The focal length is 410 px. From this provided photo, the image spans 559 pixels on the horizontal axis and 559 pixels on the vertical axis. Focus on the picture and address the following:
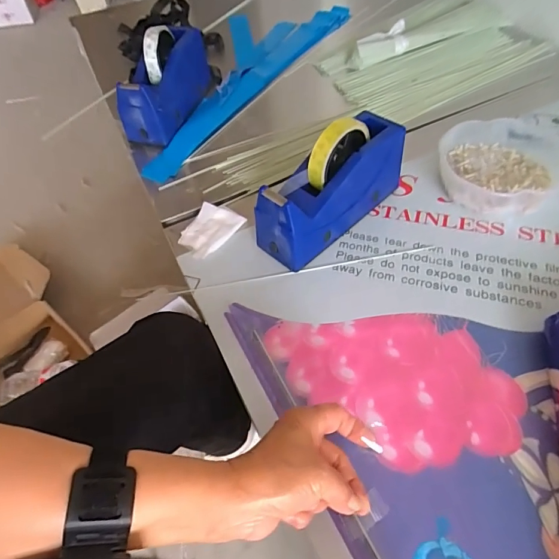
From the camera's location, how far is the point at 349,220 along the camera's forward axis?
50.7 centimetres

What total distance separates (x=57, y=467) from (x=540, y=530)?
1.163 ft

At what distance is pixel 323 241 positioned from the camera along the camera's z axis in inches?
19.32

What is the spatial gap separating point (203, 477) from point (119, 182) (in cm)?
124.5

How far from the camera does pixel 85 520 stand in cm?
23.0

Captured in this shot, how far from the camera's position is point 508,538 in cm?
32.1

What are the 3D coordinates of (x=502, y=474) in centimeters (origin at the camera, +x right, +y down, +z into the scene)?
(18.8, 16.4, 34.7)

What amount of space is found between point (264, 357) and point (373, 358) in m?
0.111

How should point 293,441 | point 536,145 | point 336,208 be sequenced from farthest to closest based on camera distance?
point 536,145 → point 336,208 → point 293,441

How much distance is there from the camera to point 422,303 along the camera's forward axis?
453 millimetres

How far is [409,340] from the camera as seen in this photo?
1.399ft

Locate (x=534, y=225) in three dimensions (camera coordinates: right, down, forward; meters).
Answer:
(0.311, -0.065, 0.502)

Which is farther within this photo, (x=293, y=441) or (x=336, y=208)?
(x=336, y=208)

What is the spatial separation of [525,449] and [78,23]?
4.109 ft

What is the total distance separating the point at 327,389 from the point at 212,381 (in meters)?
0.123

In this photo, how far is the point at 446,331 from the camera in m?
0.429

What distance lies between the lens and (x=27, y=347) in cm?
94.1

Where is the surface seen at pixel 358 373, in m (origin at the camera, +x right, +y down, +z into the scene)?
(0.079, 0.093, 0.411)

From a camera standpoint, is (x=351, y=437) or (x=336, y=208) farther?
(x=336, y=208)

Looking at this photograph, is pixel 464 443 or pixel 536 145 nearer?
pixel 464 443

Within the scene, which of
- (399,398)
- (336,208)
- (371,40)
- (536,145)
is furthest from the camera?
(371,40)

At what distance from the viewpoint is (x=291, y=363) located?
42.1cm

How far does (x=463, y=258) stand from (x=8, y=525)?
47.3 centimetres
